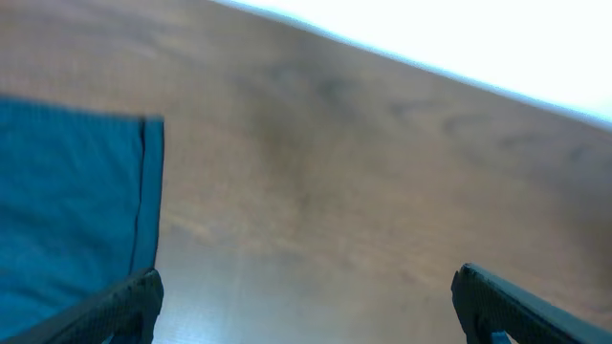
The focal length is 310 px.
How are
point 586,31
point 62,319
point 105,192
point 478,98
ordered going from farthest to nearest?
point 478,98 > point 586,31 > point 105,192 > point 62,319

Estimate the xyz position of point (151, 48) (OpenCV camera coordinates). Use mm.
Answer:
(-220, -174, 432)

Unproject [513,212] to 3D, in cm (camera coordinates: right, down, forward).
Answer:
(32.0, 6.3, 48.2)

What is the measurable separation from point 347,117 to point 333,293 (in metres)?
0.250

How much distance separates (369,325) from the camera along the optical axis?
1.301 ft

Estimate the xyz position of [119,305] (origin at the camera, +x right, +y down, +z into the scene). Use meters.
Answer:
(-0.045, 0.032, 0.074)

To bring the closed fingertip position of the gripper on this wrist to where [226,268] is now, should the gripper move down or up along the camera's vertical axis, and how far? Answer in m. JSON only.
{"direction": "down", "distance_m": 0.084}

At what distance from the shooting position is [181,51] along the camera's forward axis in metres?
0.439

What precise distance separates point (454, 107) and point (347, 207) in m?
0.256

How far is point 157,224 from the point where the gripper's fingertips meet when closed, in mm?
331

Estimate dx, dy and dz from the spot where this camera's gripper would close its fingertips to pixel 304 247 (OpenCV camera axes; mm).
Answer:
(-4, 64, 310)

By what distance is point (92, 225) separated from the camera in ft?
1.159

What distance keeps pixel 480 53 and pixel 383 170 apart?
23.9 cm

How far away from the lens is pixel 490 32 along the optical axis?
438 millimetres

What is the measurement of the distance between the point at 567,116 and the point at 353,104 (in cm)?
40.9

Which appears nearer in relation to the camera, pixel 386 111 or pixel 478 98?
pixel 386 111

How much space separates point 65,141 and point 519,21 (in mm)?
600

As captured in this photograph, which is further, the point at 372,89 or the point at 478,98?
the point at 478,98

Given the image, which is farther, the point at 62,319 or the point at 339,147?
the point at 339,147

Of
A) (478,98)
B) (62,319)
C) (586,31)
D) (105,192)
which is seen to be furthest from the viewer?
(478,98)

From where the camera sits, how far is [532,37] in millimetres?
431

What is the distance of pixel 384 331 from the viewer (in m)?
0.398

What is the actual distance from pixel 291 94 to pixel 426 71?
23.8 cm

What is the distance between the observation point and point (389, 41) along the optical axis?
0.492 m

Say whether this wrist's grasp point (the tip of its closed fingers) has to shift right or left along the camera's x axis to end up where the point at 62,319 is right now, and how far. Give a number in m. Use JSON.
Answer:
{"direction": "left", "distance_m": 0.048}

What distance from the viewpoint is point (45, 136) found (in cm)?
36.9

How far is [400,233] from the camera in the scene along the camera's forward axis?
0.436 metres
